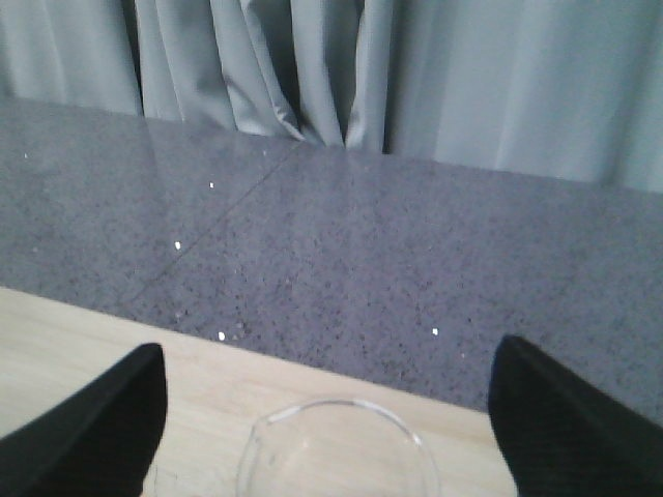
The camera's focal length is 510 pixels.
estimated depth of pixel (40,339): 246 mm
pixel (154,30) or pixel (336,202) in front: pixel (336,202)
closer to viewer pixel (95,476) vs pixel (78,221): pixel (95,476)
